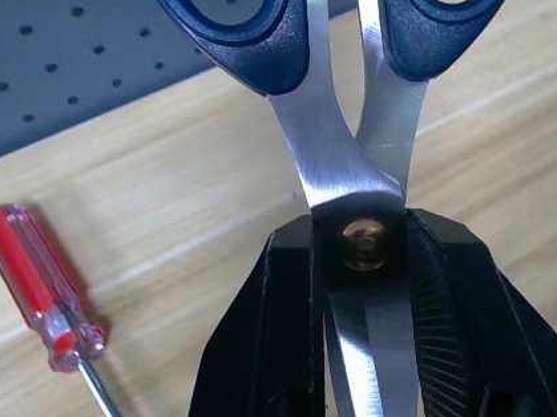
Between the spot at (386, 181) and the spot at (149, 205), which is at greater depth? Answer in a sentence. The spot at (149, 205) is farther.
Tell me the distance between the screwdriver at (33, 283) and the spot at (386, 181). Answer in mm. Tell me briefly. About 188mm.
Depth order question: does the screwdriver at (33, 283) come after the spot at (426, 258) going away from the camera? True or false? true
